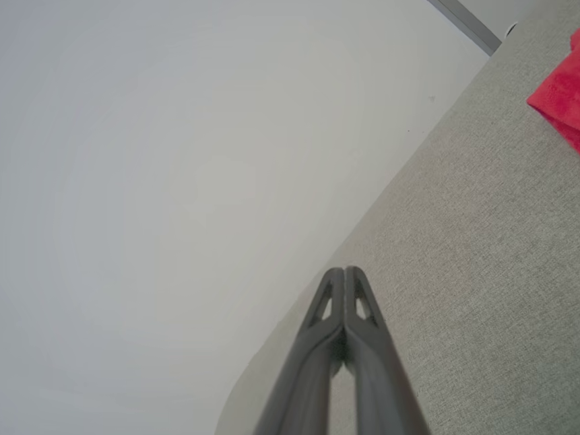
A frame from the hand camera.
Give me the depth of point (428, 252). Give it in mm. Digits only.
259
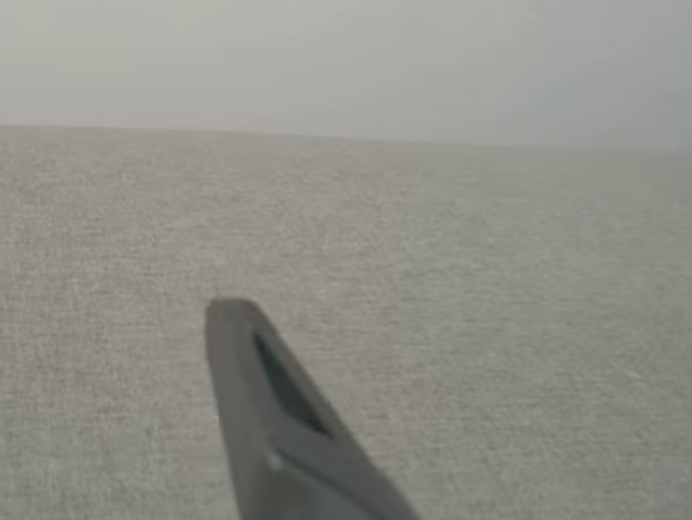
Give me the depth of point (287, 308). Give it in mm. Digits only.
300
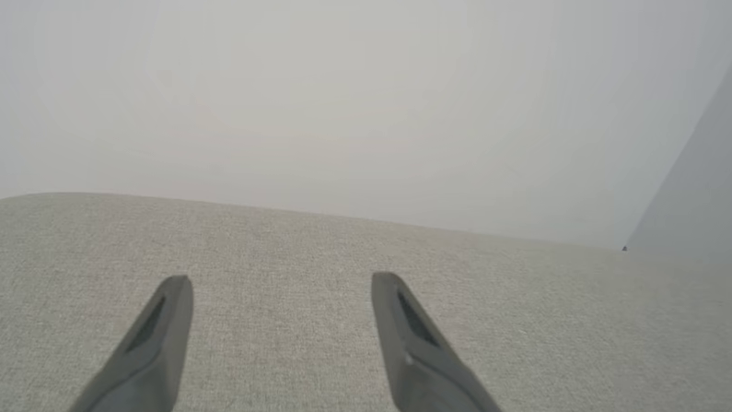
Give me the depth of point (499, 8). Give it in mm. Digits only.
600
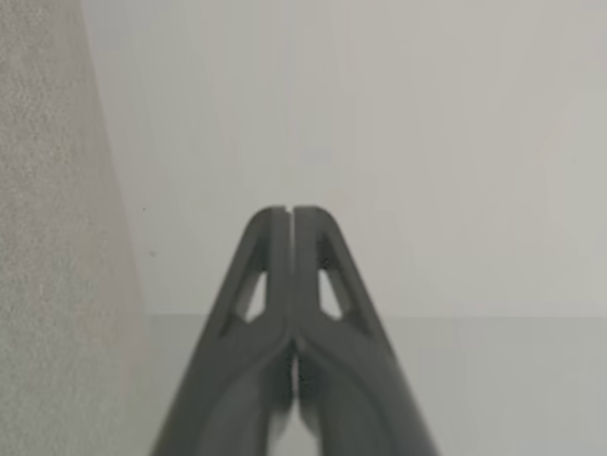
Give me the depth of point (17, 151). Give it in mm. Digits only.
293
